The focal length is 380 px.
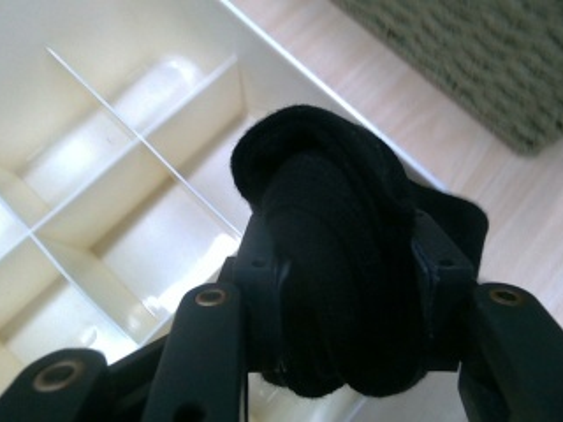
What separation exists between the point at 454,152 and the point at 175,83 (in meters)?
0.17

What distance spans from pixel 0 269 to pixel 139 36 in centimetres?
13.0

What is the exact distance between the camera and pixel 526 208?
21.3 cm

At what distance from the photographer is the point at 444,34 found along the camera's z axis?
198 millimetres

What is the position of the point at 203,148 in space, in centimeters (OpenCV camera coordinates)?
(-4.3, -3.5, 21.4)

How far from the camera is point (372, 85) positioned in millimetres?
229

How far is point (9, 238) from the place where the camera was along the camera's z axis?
201mm

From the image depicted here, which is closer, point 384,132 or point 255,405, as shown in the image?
point 255,405

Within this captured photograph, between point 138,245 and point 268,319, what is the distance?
148 millimetres

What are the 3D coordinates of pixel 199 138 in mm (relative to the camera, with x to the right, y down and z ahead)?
(-43, -39, 204)

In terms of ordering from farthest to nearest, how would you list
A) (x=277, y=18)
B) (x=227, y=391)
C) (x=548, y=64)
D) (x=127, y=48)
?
(x=277, y=18) > (x=127, y=48) > (x=548, y=64) > (x=227, y=391)

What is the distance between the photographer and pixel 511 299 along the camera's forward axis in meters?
0.07

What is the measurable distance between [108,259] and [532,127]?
0.775 feet

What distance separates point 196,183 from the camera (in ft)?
0.69

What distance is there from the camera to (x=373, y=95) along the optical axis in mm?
227

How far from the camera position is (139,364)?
0.07 m

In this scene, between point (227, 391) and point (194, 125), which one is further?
point (194, 125)

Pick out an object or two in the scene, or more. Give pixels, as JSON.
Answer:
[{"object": "black sock", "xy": [328, 255]}]
